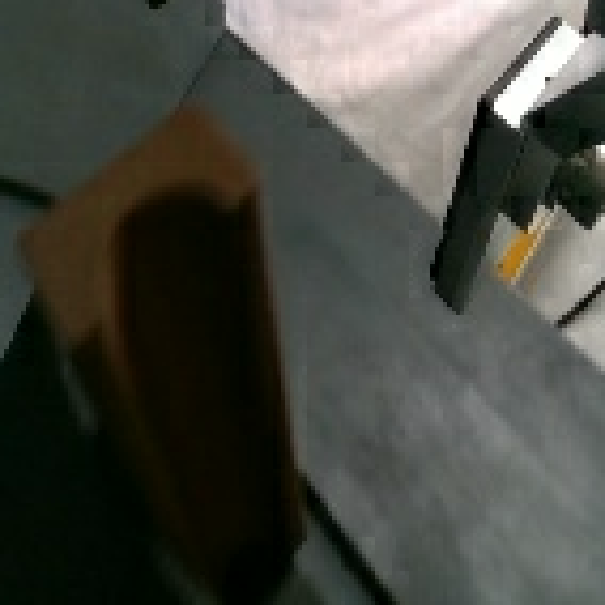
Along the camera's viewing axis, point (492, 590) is 37.6 centimeters out.
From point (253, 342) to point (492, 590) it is 25.6 centimeters.
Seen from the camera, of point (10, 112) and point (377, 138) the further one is point (377, 138).
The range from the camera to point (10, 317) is 32.3 centimeters.
